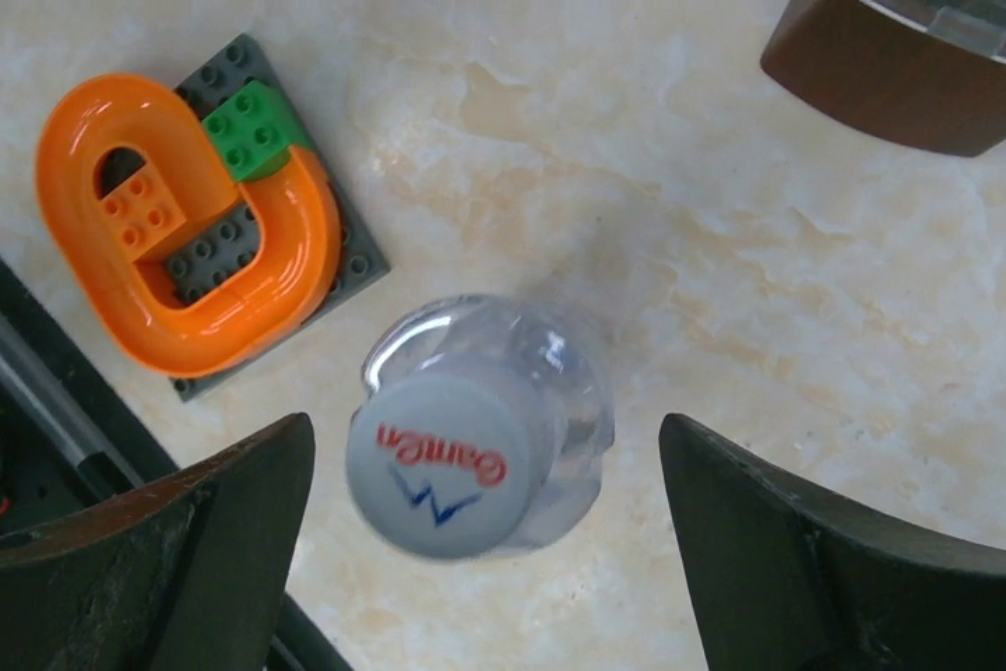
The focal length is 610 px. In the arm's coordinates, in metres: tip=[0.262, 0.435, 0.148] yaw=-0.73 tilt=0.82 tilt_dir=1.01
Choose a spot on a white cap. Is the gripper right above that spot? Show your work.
White cap: at (446, 474)
Spot straight below the gripper: (485, 422)
Gap right in the picture ~ 0.005 m, ignoring height (the point only appears left of the landing spot because of the viewpoint)
Gap up in the picture ~ 0.003 m
Picture right, in the arm's axes = (cos(yaw), sin(yaw)) = (cos(-0.73), sin(-0.73)) = (0.745, -0.667)
Picture up, in the arm's axes = (-sin(yaw), cos(yaw)) = (0.667, 0.745)
Move = gap right * picture right + gap up * picture up = 0.005 * (0.745, -0.667) + 0.003 * (0.667, 0.745) = (0.006, -0.001) m
Goal = tip + move = (0.262, 0.435) + (0.006, -0.001) = (0.268, 0.434) m
Length of the move = sqrt(0.006**2 + (-0.001)**2) = 0.006 m
Lined up (within 0.02 m)? 0.006 < 0.02, so yes
